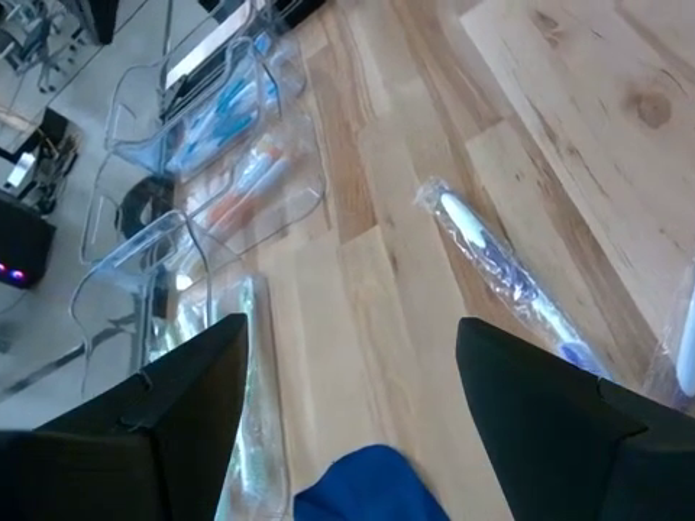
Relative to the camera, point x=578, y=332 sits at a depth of 28.0 cm.
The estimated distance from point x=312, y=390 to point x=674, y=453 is 33.0 cm.
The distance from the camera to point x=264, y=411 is 37.6 cm.
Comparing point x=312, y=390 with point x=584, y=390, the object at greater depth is point x=312, y=390.
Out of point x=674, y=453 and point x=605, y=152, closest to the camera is point x=674, y=453.
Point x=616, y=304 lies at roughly 27.6 cm from the camera.
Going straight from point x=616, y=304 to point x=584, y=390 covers 23.4 cm.
